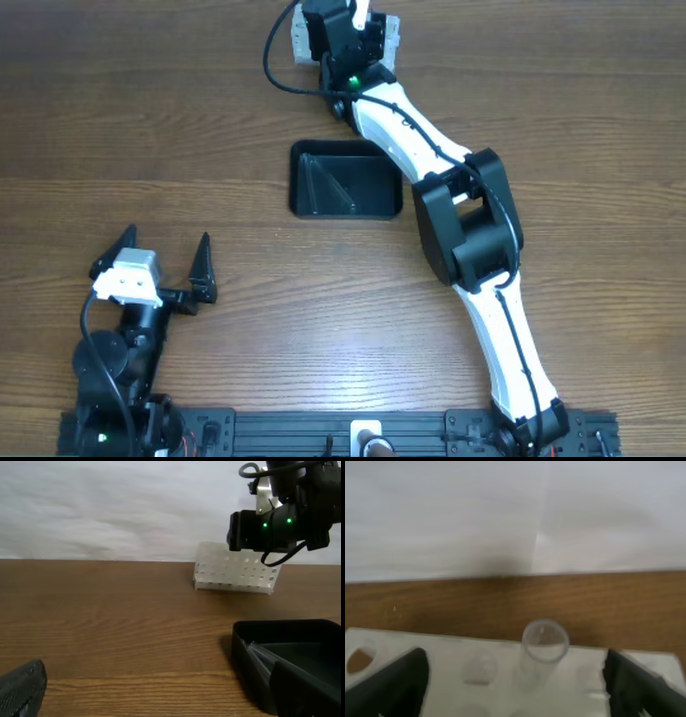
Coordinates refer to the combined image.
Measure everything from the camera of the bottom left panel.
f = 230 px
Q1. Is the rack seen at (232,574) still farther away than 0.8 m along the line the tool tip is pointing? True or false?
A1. false

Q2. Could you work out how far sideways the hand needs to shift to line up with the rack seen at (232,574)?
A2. 15.6 cm to the right.

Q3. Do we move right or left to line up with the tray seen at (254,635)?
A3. Looks like right.

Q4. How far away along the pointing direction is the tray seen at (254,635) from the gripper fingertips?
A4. About 23.3 cm, forward only.

